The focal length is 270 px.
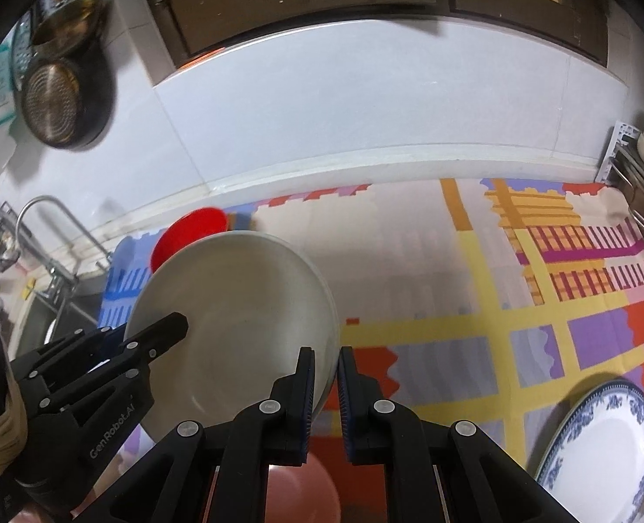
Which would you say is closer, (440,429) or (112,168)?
(440,429)

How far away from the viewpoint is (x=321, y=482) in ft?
0.47

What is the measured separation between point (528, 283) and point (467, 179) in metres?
0.18

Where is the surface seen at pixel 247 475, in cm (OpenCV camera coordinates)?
(-1.7, 4.8, 4.5)

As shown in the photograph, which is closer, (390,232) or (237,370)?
(237,370)

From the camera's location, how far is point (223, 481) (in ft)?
0.14

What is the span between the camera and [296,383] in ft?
0.29

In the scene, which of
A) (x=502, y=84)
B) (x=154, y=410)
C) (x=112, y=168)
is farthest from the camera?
(x=112, y=168)

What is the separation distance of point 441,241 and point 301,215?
186 millimetres

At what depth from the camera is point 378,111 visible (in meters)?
0.30

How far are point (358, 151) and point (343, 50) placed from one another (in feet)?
0.48

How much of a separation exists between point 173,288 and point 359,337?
17.3cm

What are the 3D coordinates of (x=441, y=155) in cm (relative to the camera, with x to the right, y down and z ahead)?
(16.7, -15.3, 33.6)

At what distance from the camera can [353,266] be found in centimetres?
30.2

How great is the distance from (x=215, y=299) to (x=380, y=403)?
5.13 inches

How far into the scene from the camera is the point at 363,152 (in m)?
0.35

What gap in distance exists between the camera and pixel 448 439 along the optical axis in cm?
5.9

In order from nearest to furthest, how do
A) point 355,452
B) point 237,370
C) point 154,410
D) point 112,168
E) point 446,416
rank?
1. point 355,452
2. point 154,410
3. point 237,370
4. point 446,416
5. point 112,168

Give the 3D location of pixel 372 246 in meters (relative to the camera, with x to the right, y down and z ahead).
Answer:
(0.059, -0.018, 0.313)

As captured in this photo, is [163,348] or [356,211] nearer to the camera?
[163,348]

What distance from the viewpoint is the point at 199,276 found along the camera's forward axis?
6.27 inches

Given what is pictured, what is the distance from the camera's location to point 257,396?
0.482ft

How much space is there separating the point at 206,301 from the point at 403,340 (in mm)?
176
